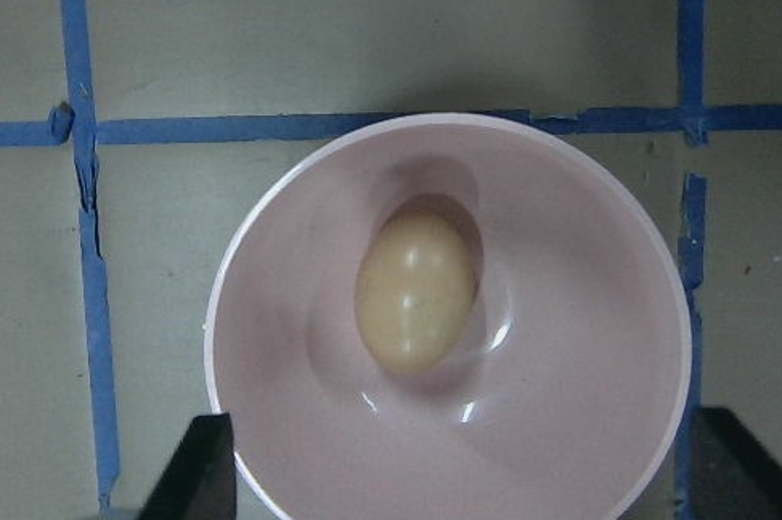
In the wrist image, what vertical offset does the egg have from the end effector's pointing axis?

0.007 m up.

Please estimate how far the egg lies ahead of the gripper tips along its pointing axis.
1: 0.099 m
2: 0.049 m

1

